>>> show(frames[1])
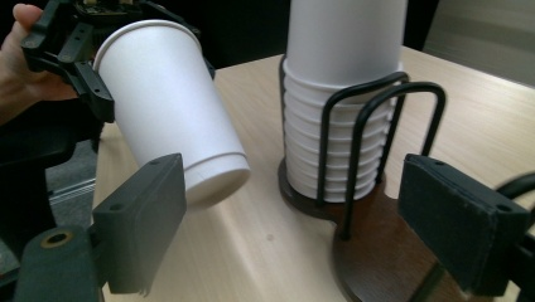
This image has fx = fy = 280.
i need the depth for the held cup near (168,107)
15.6 cm
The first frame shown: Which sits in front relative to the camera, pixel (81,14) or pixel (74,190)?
Pixel (81,14)
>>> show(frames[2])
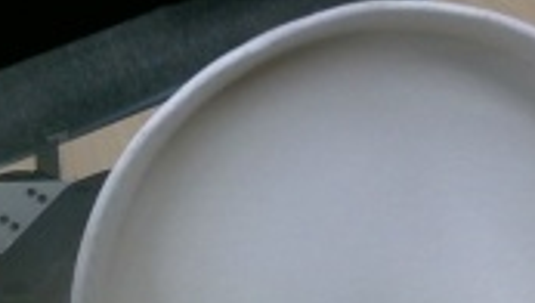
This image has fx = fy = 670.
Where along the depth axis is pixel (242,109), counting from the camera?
7.7 cm
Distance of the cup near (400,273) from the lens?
7.7 cm
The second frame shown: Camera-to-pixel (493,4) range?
60.1 cm
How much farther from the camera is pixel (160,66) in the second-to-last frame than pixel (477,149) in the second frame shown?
8.5 cm
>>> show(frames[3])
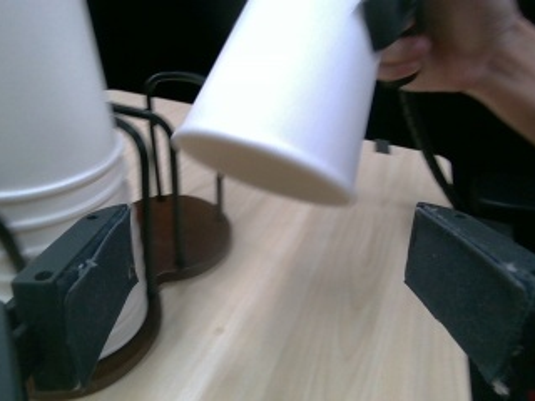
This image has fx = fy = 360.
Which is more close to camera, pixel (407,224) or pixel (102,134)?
Pixel (102,134)
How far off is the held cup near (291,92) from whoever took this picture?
13.1 cm
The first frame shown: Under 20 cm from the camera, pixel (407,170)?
Yes
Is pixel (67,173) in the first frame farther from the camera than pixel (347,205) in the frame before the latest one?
Yes
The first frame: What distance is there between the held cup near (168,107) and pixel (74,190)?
130.2 cm
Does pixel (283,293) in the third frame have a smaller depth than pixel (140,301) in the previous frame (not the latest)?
No
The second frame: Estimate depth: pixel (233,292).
7.8 cm
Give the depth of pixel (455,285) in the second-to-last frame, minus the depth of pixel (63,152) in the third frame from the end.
-28.3 cm
